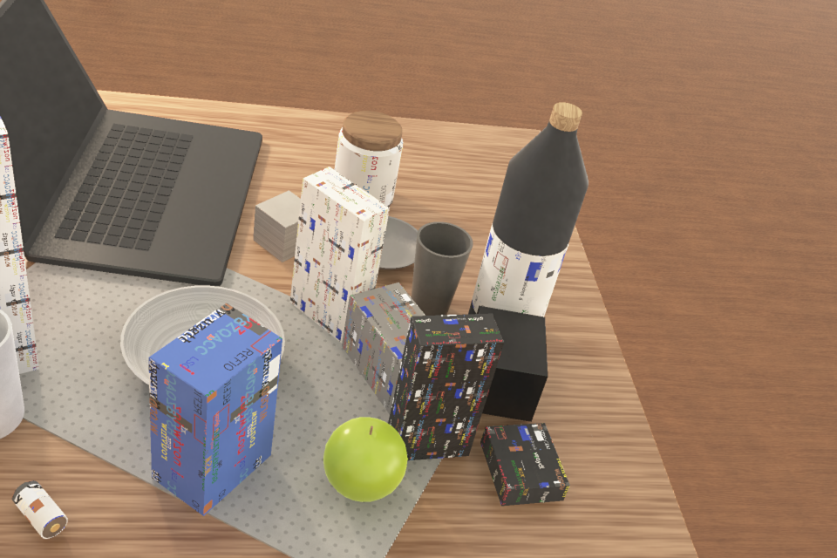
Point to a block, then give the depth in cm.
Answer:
(277,225), 115.7 cm

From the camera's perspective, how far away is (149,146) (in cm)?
130.2

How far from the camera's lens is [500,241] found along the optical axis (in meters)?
1.034

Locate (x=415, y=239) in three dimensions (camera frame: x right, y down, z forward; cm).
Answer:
(-0.4, -5.2, 124.1)

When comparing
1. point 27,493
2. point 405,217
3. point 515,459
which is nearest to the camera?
point 27,493

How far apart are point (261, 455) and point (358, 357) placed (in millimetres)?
174

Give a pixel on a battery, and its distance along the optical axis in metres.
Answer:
(39, 509), 0.835 metres

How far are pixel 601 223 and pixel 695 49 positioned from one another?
4.891 feet

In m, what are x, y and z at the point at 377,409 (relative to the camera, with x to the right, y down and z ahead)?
(-0.045, 0.141, 1.021)

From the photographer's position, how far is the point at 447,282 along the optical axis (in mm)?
1097

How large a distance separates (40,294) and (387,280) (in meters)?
0.408

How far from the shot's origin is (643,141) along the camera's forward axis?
328.9 centimetres

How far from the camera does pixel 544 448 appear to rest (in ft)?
3.230

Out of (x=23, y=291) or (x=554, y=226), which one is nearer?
(x=23, y=291)

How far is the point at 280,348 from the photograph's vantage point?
851 mm

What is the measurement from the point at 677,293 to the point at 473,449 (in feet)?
5.883

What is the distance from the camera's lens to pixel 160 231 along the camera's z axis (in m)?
1.169

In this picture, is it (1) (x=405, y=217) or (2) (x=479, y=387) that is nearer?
(2) (x=479, y=387)

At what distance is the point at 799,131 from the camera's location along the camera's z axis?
3.547 m
